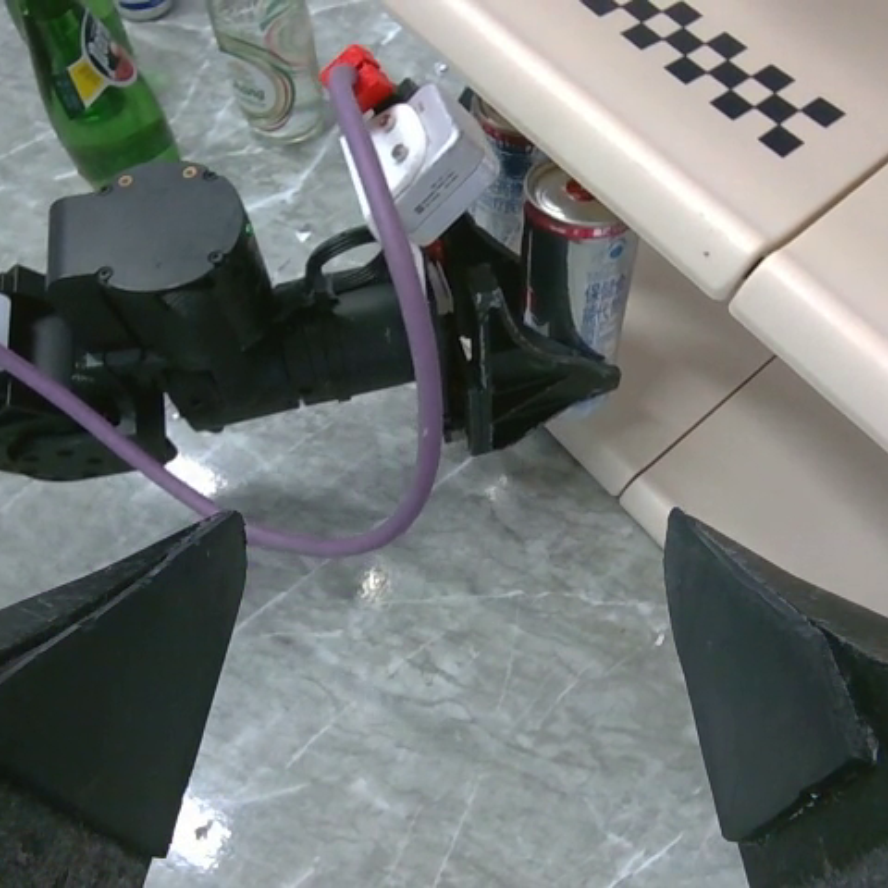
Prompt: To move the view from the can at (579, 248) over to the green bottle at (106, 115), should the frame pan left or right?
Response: left

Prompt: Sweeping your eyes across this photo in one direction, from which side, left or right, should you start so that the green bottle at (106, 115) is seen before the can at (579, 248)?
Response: left

